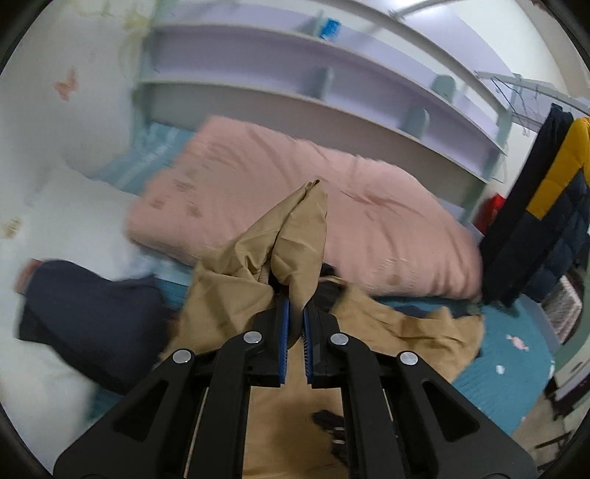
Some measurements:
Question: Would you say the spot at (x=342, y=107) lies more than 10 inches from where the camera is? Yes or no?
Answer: yes

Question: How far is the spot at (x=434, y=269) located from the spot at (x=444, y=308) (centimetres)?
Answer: It's about 11.2 centimetres.

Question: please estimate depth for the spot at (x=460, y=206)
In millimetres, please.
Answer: Roughly 1141 millimetres.

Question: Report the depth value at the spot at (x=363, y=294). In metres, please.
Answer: Approximately 0.438 metres.

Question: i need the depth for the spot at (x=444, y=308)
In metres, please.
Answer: The camera is 0.403 metres from the spot at (x=444, y=308).

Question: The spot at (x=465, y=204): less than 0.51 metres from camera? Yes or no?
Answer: no

